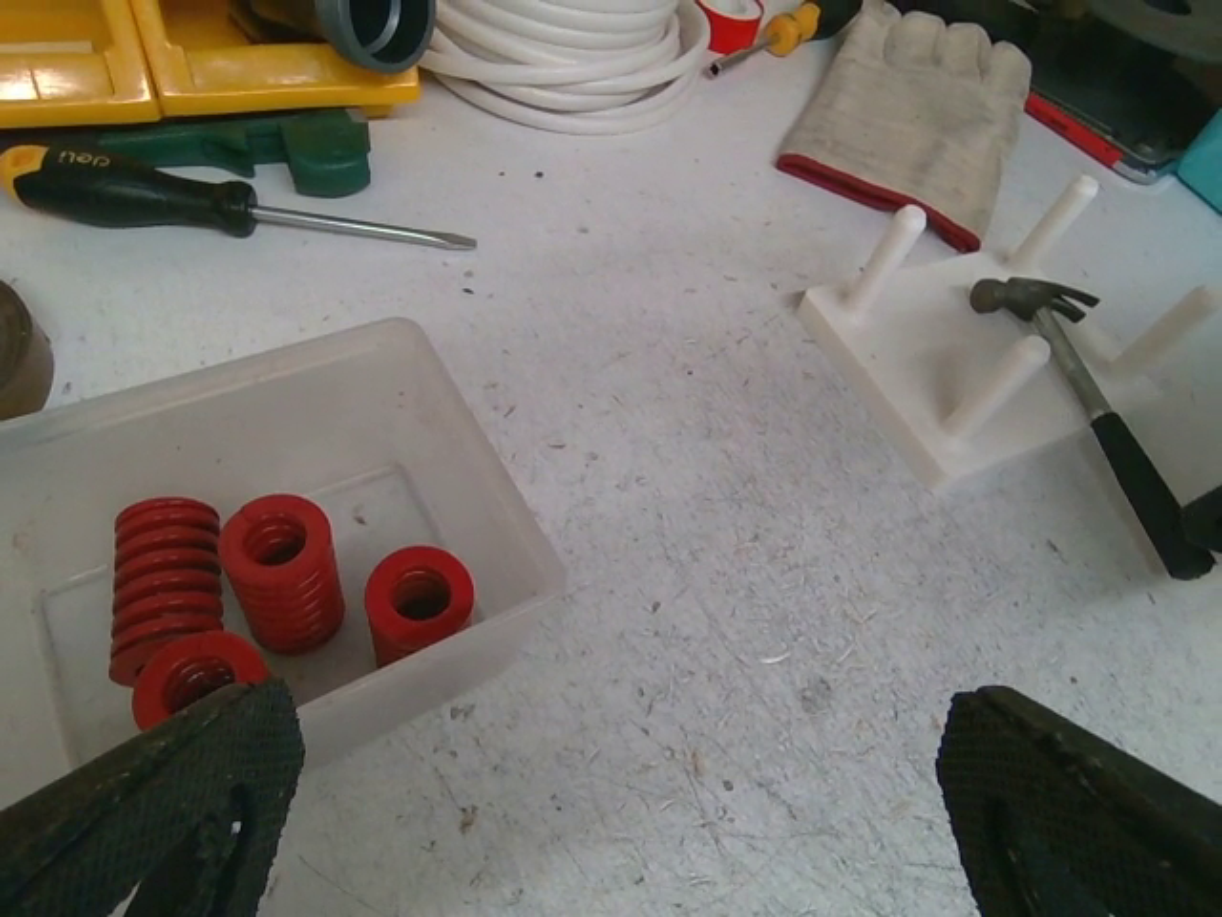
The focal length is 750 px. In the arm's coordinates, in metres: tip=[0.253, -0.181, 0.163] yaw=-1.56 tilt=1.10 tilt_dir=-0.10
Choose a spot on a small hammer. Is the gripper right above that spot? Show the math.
Small hammer: at (1033, 300)
Going straight down, the gripper lands at: (528, 891)
Error right in the picture ≈ 0.242 m
Error up in the picture ≈ 0.273 m
Picture right, in the arm's axes = (cos(yaw), sin(yaw)) = (cos(-1.56), sin(-1.56)) = (0.011, -1.000)
Picture up, in the arm's axes = (-sin(yaw), cos(yaw)) = (1.000, 0.011)
Move = error right * picture right + error up * picture up = 0.242 * (0.011, -1.000) + 0.273 * (1.000, 0.011) = (0.276, -0.239) m
New position = tip + move = (0.253, -0.181) + (0.276, -0.239) = (0.529, -0.420) m
Distance to move = sqrt(0.276^2 + (-0.239)^2) = 0.365 m
Lined up (within 0.02 m)? 0.365 >= 0.02, so no
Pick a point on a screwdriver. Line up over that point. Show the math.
Screwdriver: at (73, 182)
Going straight down, the gripper lands at: (528, 891)
Error right in the picture ≈ -0.209 m
Error up in the picture ≈ 0.244 m
Picture right, in the arm's axes = (cos(yaw), sin(yaw)) = (cos(-1.56), sin(-1.56)) = (0.011, -1.000)
Picture up, in the arm's axes = (-sin(yaw), cos(yaw)) = (1.000, 0.011)
Move = error right * picture right + error up * picture up = -0.209 * (0.011, -1.000) + 0.244 * (1.000, 0.011) = (0.242, 0.212) m
New position = tip + move = (0.253, -0.181) + (0.242, 0.212) = (0.495, 0.031) m
Distance to move = sqrt(0.242^2 + 0.212^2) = 0.322 m
Lined up before moving (within 0.02 m)? 0.322 >= 0.02, so no
